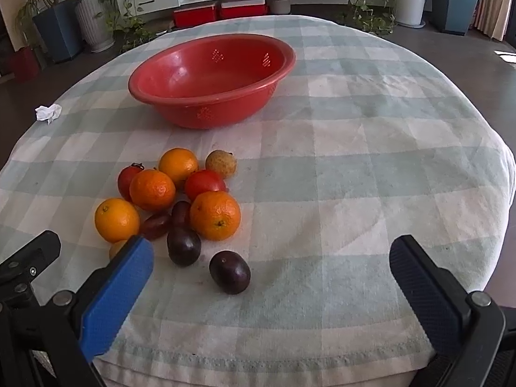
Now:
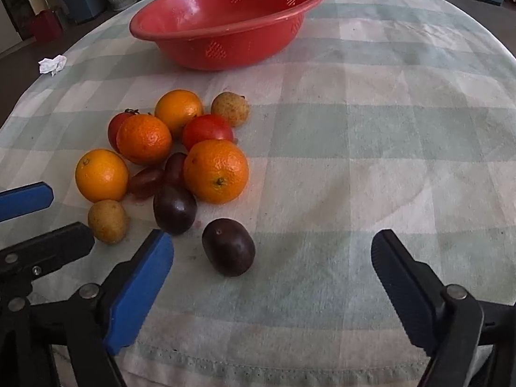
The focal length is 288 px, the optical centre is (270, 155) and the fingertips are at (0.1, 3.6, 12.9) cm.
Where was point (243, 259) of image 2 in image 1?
[242, 280]
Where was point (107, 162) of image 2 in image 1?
[124, 209]
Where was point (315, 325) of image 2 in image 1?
[301, 326]
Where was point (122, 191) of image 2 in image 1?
[135, 233]
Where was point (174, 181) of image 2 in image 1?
[181, 224]
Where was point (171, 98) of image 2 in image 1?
[172, 155]
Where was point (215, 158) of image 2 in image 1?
[216, 205]
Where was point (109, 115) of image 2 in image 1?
[114, 167]
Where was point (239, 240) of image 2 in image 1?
[239, 266]
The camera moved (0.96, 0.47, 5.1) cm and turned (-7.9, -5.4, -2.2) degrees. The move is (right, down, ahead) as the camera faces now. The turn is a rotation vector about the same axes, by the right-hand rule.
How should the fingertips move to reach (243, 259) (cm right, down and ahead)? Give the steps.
In image 1: (242, 280)
Lens distortion: too large to triangulate
Estimated depth ≈ 13.4 cm
Right of the camera ≈ -1.3 cm
Down from the camera ≈ 5.1 cm
From the fingertips = (right, down, depth) − fingertips = (-1.3, 5.1, 13.4) − (0.1, 3.6, 12.9) = (-1.4, 1.5, 0.5) cm
Between the fingers? maybe
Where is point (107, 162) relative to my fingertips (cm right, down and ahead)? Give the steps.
In image 1: (124, 209)
Lens distortion: noticeable, but triangulation still works here
With the camera's turn undone = (124, 209) rotated by (7.9, 5.4, 2.2) degrees = (157, 162)
Parallax in x = 157 − 107 = 50 px
Pixels from centre = 157 − 270 = -113 px
Depth = (focal length × move right − pixels from centre × move ahead) ÷ parallax = (288 × 0.96 − (-113) × 5.1) ÷ 50 = (276.48 − (-576.3)) ÷ 50 = 852.78 ÷ 50 = 17.1 cm
Right of the camera ≈ -11.0 cm
Down from the camera ≈ 0.5 cm
From the fingertips = (right, down, depth) − fingertips = (-11.0, 0.5, 17.1) − (0.1, 3.6, 12.9) = (-11.1, -3.1, 4.2) cm
Between the fingers? no
